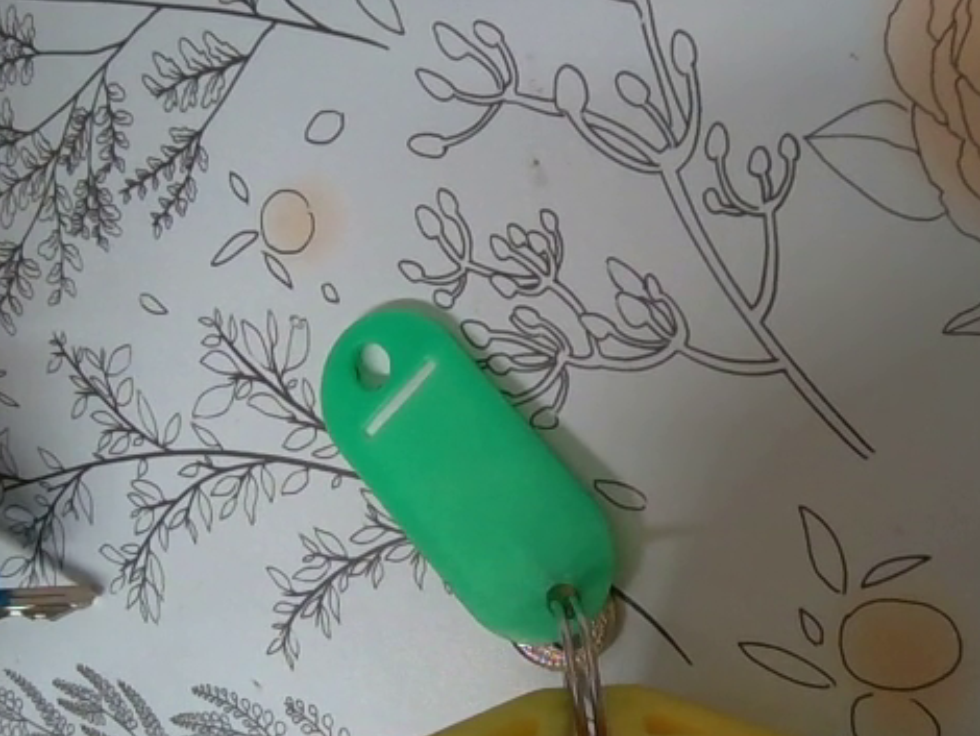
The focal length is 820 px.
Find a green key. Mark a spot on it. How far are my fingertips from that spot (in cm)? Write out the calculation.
Where the fingertips would meet: pixel (589, 722), depth ~ 9.3 cm
Green key: pixel (470, 480), depth ~ 10.0 cm
Forward = object depth - fingertip depth = 10.0 - 9.3 = 0.7 cm
Right of the fingertips ~ -1.5 cm
Down from the fingertips ~ -2.7 cm
Total distance = sqrt(forward**2 + right**2 + down**2) = sqrt(0.7**2 + (-1.5)**2 + (-2.7)**2) = 3.2 cm
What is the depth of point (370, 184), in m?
0.106
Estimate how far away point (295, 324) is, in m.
0.113
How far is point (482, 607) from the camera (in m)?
0.101
